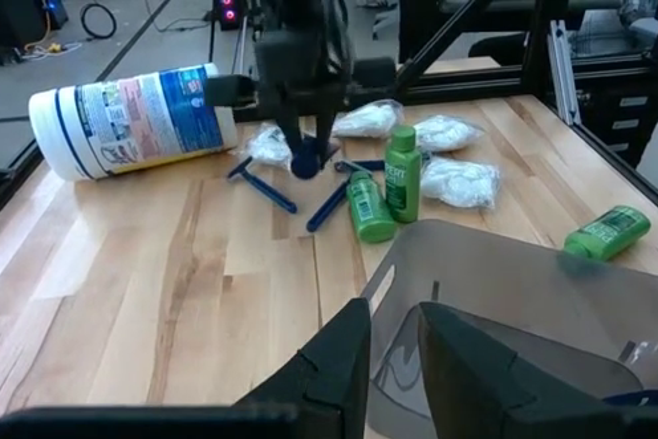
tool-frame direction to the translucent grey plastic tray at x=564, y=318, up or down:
down
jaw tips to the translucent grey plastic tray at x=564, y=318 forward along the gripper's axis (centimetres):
17.8
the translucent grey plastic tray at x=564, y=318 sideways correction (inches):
right: 5.6
